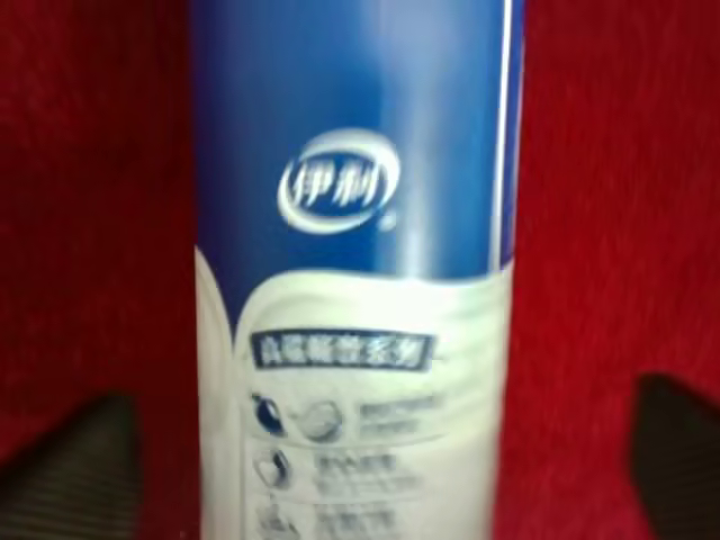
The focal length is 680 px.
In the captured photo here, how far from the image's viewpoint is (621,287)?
146mm

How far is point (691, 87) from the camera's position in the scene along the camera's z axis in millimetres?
137

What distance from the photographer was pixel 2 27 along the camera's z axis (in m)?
0.115

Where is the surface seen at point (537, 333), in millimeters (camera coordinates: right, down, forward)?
(37, 13, 147)

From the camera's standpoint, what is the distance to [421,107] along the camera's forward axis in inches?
3.19

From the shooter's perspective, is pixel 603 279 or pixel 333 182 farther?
pixel 603 279

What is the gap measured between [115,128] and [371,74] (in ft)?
0.204

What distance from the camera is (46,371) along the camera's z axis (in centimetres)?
13.2

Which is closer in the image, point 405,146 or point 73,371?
point 405,146

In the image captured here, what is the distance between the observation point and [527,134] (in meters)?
0.135

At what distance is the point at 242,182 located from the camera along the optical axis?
85mm

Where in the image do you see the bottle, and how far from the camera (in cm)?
(354,225), 8.3 cm

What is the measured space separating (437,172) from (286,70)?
0.021 m

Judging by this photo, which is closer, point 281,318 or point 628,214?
point 281,318

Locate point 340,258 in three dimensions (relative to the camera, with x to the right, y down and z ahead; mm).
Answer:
(-3, -2, 84)

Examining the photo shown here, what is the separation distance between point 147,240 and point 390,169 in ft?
0.209

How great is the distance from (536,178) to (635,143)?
0.069 feet

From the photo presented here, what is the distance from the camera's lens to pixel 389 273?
0.085 meters
